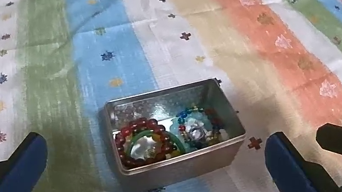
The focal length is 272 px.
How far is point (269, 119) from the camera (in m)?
0.36
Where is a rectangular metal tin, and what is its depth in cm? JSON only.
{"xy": [182, 164], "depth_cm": 26.8}
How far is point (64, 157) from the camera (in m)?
0.31
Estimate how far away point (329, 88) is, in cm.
40.6
